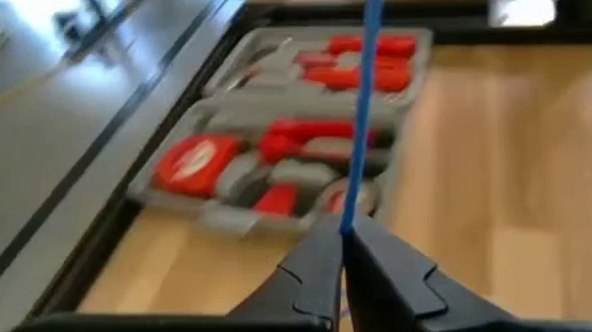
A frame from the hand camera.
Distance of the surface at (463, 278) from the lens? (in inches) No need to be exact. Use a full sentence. Looking through the camera, the surface at (463, 278) is about 11 inches away.
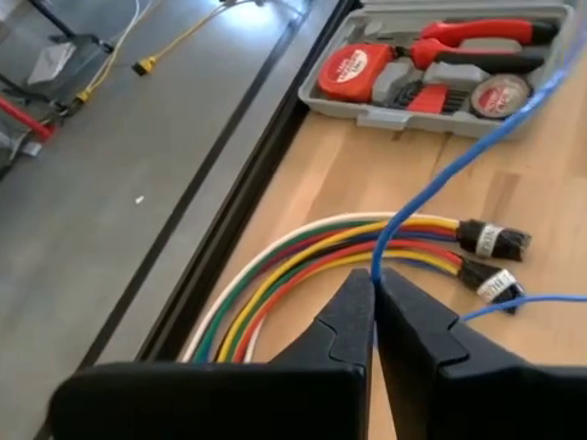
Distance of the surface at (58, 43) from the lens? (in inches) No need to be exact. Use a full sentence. Looking through the camera, the surface at (58, 43) is about 118 inches away.
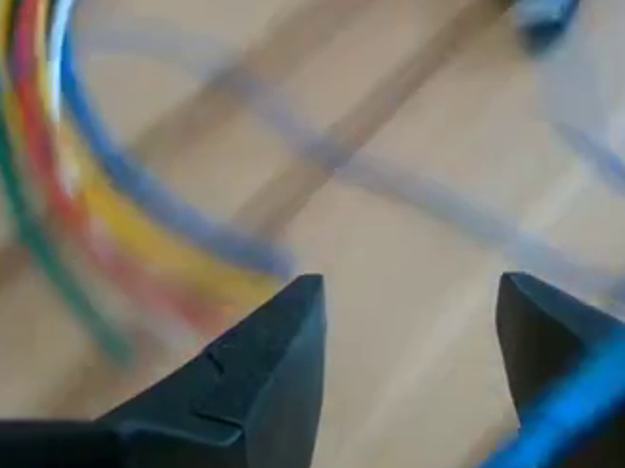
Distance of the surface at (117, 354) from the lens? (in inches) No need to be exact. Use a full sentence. Looking through the camera, the surface at (117, 354) is about 8 inches away.
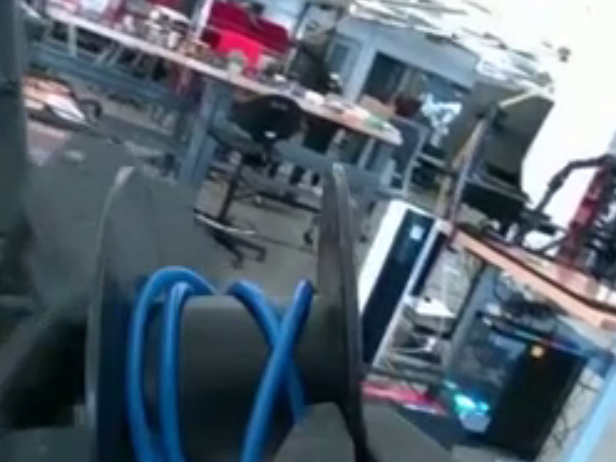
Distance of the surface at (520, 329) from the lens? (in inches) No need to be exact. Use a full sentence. Looking through the camera, the surface at (520, 329) is about 137 inches away.
